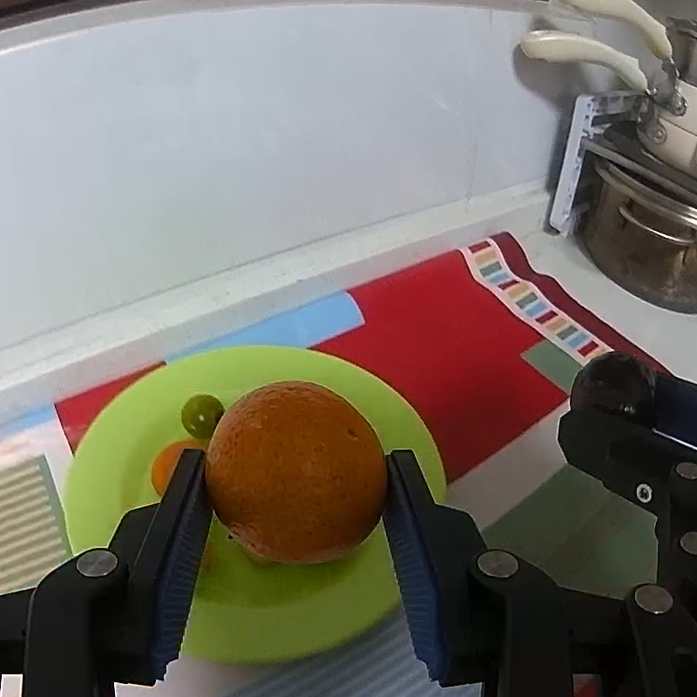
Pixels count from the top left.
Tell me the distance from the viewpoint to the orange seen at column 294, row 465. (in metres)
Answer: 0.098 metres
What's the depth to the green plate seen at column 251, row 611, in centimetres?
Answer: 23.8 centimetres
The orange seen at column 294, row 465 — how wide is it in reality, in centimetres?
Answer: 3.6 centimetres
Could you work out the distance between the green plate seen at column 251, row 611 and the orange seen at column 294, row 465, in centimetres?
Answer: 18.2 centimetres
